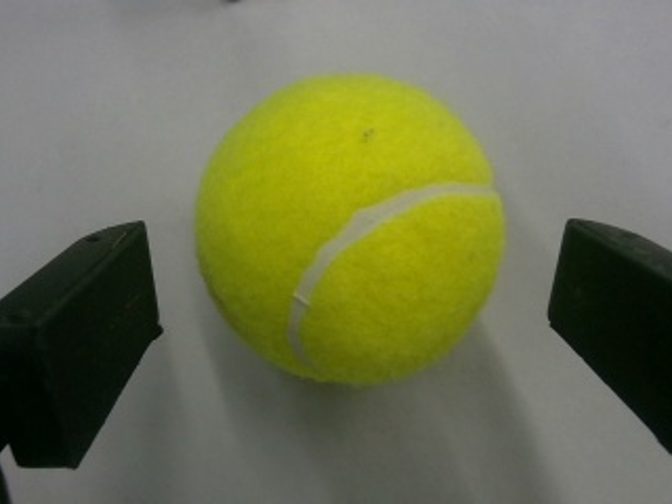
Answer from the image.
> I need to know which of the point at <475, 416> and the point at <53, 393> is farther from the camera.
point at <475, 416>
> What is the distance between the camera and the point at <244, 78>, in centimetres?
16.4
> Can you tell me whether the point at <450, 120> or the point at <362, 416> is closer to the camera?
point at <450, 120>
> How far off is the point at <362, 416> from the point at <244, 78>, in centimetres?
12.1
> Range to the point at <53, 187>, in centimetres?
14.9
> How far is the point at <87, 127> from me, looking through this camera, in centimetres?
15.7
